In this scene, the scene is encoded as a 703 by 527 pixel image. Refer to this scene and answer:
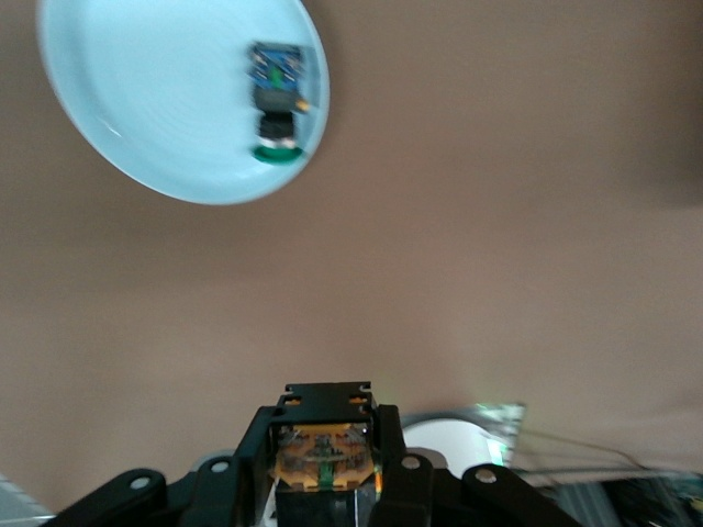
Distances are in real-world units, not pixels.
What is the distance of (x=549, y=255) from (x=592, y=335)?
14.8cm

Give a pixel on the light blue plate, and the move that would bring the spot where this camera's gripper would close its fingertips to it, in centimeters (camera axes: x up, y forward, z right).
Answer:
(143, 109), offset (18.1, 15.1, -14.8)

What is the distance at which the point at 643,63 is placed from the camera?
0.31 metres

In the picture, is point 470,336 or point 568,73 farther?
point 470,336

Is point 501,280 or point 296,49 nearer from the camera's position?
point 296,49

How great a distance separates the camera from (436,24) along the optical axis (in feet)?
0.96

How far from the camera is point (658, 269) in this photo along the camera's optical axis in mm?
440

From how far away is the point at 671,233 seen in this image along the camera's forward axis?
41.1 cm

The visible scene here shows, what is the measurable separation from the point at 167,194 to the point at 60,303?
0.20 metres

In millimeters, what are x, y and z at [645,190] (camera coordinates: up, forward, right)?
(70, 381, 262)

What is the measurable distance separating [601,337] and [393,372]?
24.9 cm

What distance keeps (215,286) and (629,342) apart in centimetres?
48.3

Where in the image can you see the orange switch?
[326, 459]

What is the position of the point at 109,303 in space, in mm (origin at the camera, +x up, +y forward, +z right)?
(-36, 435, -252)

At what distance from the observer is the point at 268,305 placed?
0.45m

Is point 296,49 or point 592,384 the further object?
point 592,384

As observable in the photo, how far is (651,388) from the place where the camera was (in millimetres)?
567

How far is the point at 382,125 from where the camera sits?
13.19 inches

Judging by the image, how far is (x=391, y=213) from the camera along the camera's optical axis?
0.38 m
